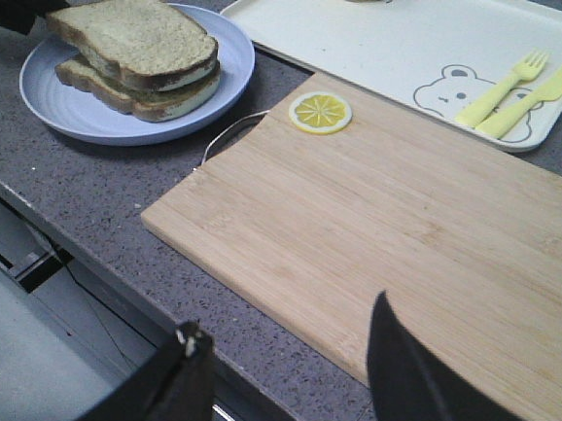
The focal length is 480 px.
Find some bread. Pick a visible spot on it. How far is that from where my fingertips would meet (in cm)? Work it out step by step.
Where the fingertips would meet: at (290, 353), depth ~ 11.7 cm
Bread: at (143, 44), depth ~ 44.2 cm
Ahead = object depth - fingertip depth = 44.2 - 11.7 = 32.5 cm
Right of the fingertips ~ -12.6 cm
Down from the fingertips ~ -19.5 cm
Distance = sqrt(ahead**2 + right**2 + down**2) = sqrt(32.5**2 + (-12.6)**2 + (-19.5)**2) = 39.9 cm
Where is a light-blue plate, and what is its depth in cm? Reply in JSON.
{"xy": [68, 109], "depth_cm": 46.7}
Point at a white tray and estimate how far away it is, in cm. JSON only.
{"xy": [427, 53], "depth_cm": 52.9}
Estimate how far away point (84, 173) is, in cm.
42.0
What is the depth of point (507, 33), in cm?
55.3
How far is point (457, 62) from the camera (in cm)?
51.8
